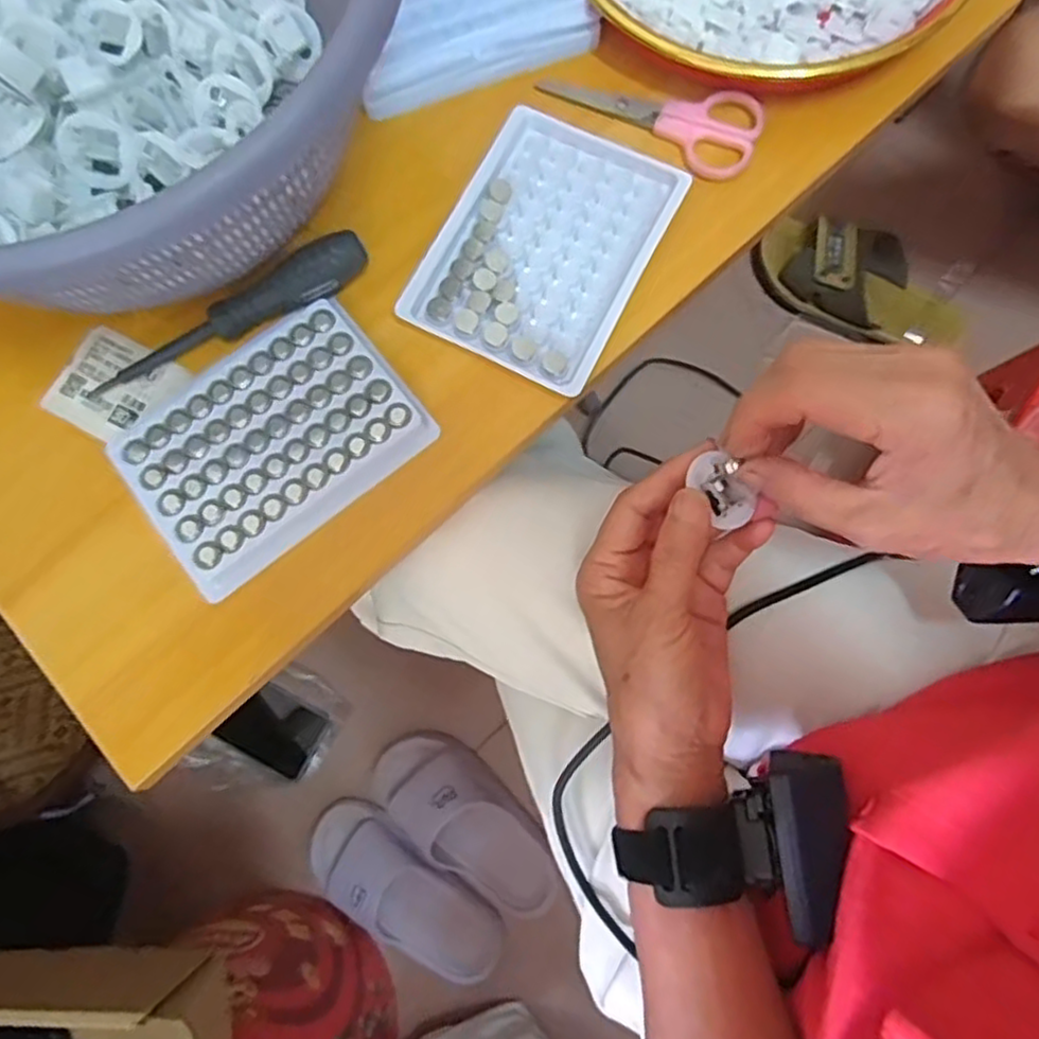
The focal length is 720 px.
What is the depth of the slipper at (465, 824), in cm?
73.8
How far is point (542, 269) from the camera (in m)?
0.347
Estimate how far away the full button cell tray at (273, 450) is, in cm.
33.3
